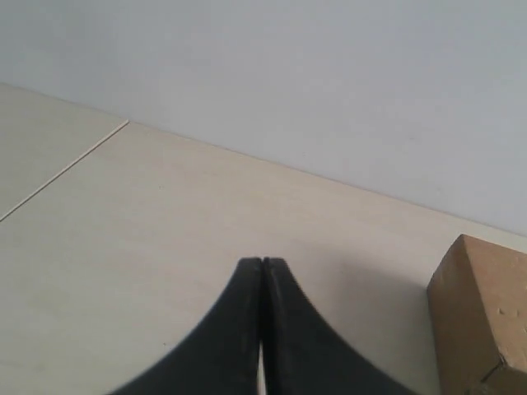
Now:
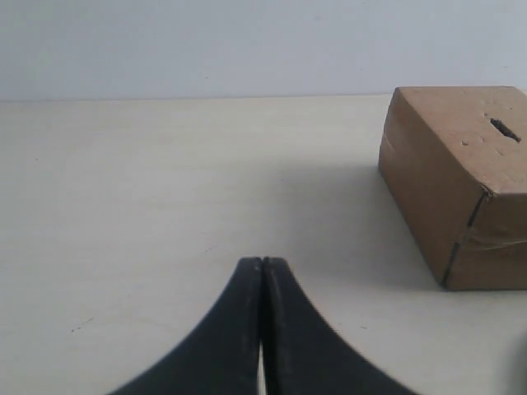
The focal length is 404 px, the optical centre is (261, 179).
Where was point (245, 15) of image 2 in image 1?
[353, 120]
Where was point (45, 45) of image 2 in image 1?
[190, 98]
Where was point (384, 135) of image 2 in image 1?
[440, 267]
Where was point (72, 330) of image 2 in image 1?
[163, 344]
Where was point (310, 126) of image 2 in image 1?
[378, 228]
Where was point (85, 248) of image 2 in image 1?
[182, 280]
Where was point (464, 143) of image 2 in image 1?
[500, 311]
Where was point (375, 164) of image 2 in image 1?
[425, 287]
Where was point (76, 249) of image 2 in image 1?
[176, 279]
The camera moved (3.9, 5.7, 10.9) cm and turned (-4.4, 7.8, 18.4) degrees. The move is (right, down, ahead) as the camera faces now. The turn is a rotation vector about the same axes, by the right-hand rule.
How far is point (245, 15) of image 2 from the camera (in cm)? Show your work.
In image 1: (353, 120)
Lens distortion: small
With the camera's turn undone = (353, 120) rotated by (4.4, -7.8, -18.4) degrees = (270, 72)
Disparity in y = 72 − 15 = 57 px
Pixels from centre = 72 − 179 = -107 px
Depth = (focal length × move down − pixels from centre × move ahead) / disparity = (404 × 5.7 − (-107) × 10.9) / 57 = (2302.8 − (-1166.3)) / 57 = 3469.1 / 57 = 60.9 cm
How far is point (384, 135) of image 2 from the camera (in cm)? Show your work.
In image 1: (440, 267)
Lens distortion: small
With the camera's turn undone = (440, 267) rotated by (4.4, -7.8, -18.4) degrees = (390, 183)
Disparity in y = 183 − 135 = 48 px
Pixels from centre = 183 − 179 = 4 px
Depth = (focal length × move down − pixels from centre × move ahead) / disparity = (404 × 5.7 − 4 × 10.9) / 48 = (2302.8 − 43.6) / 48 = 2259.2 / 48 = 47.1 cm
